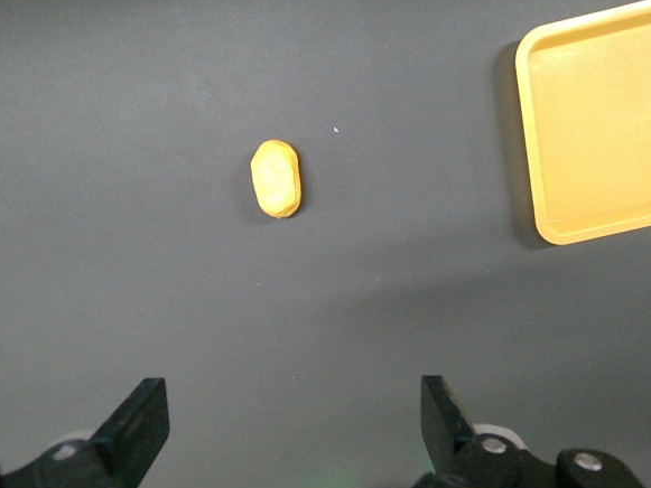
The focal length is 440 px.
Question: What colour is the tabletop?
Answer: Dark grey

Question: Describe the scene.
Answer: A small, rounded yellow object lies on a plain grey surface. Part of a yellow tray with rounded corners is at the upper right, and black gripper fingers show along the bottom edge.

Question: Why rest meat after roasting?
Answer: Resting helps the meat keep more of its juices when it is cut.

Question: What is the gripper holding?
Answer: Nothing

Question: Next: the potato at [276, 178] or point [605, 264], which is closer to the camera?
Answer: The potato at [276, 178].

